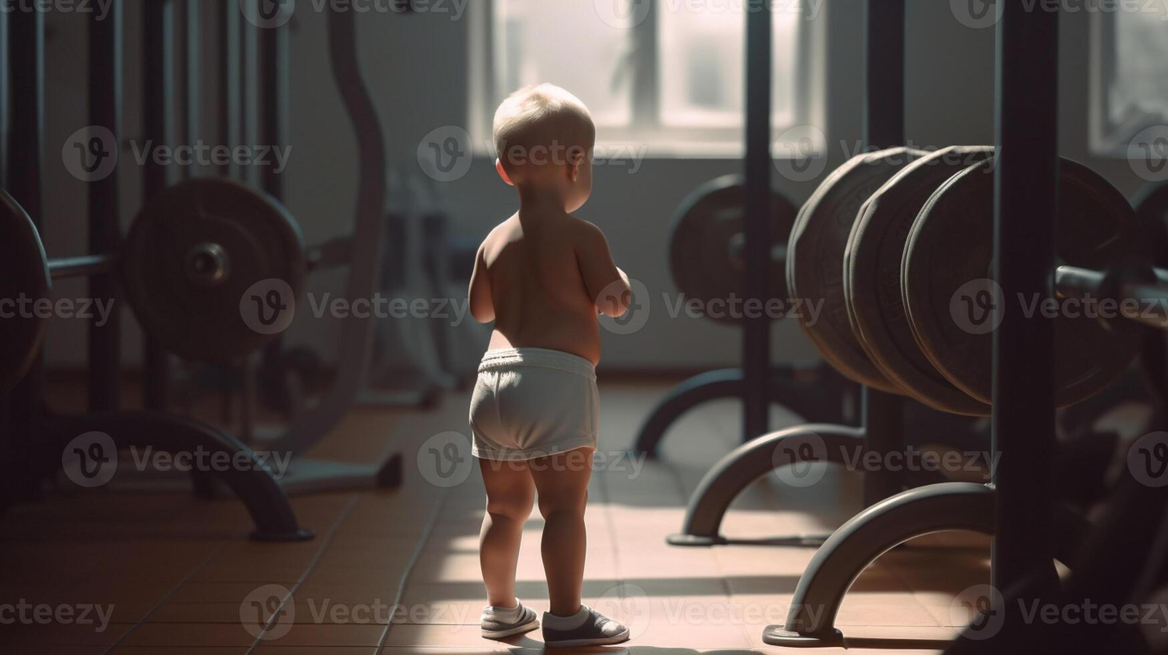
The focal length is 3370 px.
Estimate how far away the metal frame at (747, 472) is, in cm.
575.2
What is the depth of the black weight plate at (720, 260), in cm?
695.5
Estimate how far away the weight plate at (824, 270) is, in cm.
547.0
